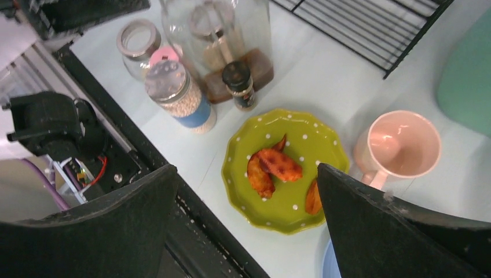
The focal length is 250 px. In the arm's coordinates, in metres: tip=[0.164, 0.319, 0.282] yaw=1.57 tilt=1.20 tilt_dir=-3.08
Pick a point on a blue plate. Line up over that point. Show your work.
Blue plate: at (331, 267)
Going straight down, the gripper lands at: (275, 199)
Offset right in the picture: about 0.076 m
Offset up in the picture: about -0.096 m
Picture right, in the arm's axes = (cos(yaw), sin(yaw)) = (cos(1.57), sin(1.57)) = (0.001, 1.000)
Picture up, in the arm's axes = (-sin(yaw), cos(yaw)) = (-1.000, 0.001)
Move = offset right * picture right + offset up * picture up = 0.076 * (0.001, 1.000) + (-0.096) * (-1.000, 0.001) = (0.096, 0.076) m
New position = tip + move = (0.164, 0.319) + (0.096, 0.076) = (0.260, 0.395) m
Distance to move = sqrt(0.096^2 + 0.076^2) = 0.122 m
Lined up before moving (within 0.02 m)? 0.122 >= 0.02, so no
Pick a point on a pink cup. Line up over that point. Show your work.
Pink cup: at (398, 147)
Going straight down, the gripper lands at: (275, 199)
Offset right in the picture: about 0.193 m
Offset up in the picture: about 0.075 m
Picture right, in the arm's axes = (cos(yaw), sin(yaw)) = (cos(1.57), sin(1.57)) = (0.001, 1.000)
Picture up, in the arm's axes = (-sin(yaw), cos(yaw)) = (-1.000, 0.001)
Move = offset right * picture right + offset up * picture up = 0.193 * (0.001, 1.000) + 0.075 * (-1.000, 0.001) = (-0.075, 0.193) m
New position = tip + move = (0.164, 0.319) + (-0.075, 0.193) = (0.089, 0.512) m
Distance to move = sqrt((-0.075)^2 + 0.193^2) = 0.207 m
Lined up before moving (within 0.02 m)? 0.207 >= 0.02, so no
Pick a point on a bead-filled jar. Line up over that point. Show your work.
Bead-filled jar: at (171, 86)
Going straight down, the gripper lands at: (275, 199)
Offset right in the picture: about -0.114 m
Offset up in the picture: about 0.127 m
Picture right, in the arm's axes = (cos(yaw), sin(yaw)) = (cos(1.57), sin(1.57)) = (0.001, 1.000)
Picture up, in the arm's axes = (-sin(yaw), cos(yaw)) = (-1.000, 0.001)
Move = offset right * picture right + offset up * picture up = -0.114 * (0.001, 1.000) + 0.127 * (-1.000, 0.001) = (-0.127, -0.114) m
New position = tip + move = (0.164, 0.319) + (-0.127, -0.114) = (0.037, 0.205) m
Distance to move = sqrt((-0.127)^2 + (-0.114)^2) = 0.171 m
Lined up before moving (within 0.02 m)? 0.171 >= 0.02, so no
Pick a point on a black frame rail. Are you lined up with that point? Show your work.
Black frame rail: at (379, 27)
Going straight down, the gripper lands at: (275, 199)
Offset right in the picture: about 0.200 m
Offset up in the picture: about 0.302 m
Picture right, in the arm's axes = (cos(yaw), sin(yaw)) = (cos(1.57), sin(1.57)) = (0.001, 1.000)
Picture up, in the arm's axes = (-sin(yaw), cos(yaw)) = (-1.000, 0.001)
Move = offset right * picture right + offset up * picture up = 0.200 * (0.001, 1.000) + 0.302 * (-1.000, 0.001) = (-0.302, 0.200) m
New position = tip + move = (0.164, 0.319) + (-0.302, 0.200) = (-0.138, 0.519) m
Distance to move = sqrt((-0.302)^2 + 0.200^2) = 0.362 m
Lined up (within 0.02 m)? 0.362 >= 0.02, so no
